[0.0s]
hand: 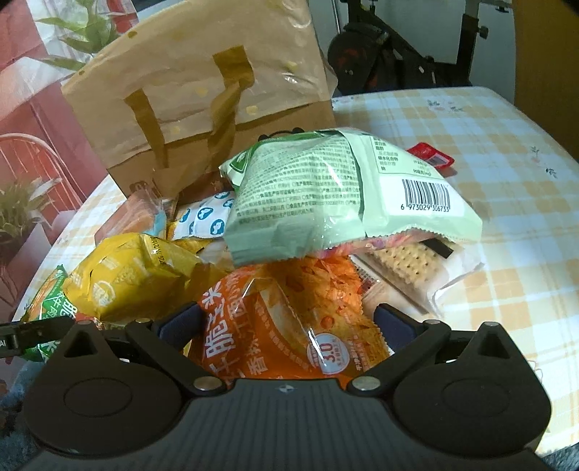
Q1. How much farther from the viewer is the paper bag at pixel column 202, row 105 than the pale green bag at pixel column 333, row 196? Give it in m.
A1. 0.111

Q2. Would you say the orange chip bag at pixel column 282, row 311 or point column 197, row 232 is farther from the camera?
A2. point column 197, row 232

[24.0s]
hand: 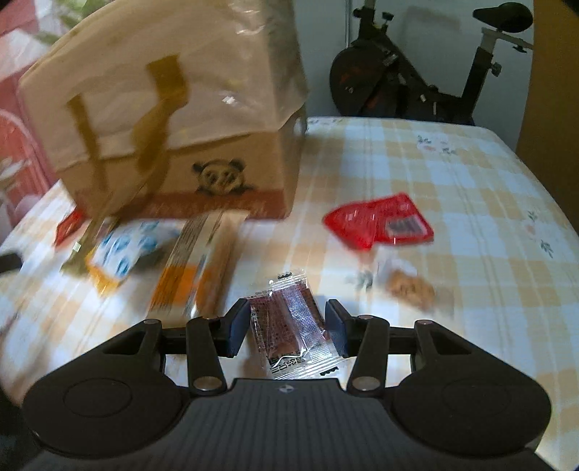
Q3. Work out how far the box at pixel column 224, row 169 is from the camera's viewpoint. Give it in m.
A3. 0.211

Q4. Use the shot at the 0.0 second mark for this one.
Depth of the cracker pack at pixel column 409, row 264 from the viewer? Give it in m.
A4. 0.164

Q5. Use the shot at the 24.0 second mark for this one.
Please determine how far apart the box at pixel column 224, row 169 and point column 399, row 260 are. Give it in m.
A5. 0.155

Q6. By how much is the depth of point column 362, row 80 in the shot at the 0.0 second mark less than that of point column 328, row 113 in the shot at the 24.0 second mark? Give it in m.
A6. 0.353

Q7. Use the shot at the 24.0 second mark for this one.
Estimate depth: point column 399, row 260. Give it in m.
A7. 0.192

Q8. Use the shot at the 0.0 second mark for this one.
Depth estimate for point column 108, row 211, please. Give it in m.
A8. 0.413

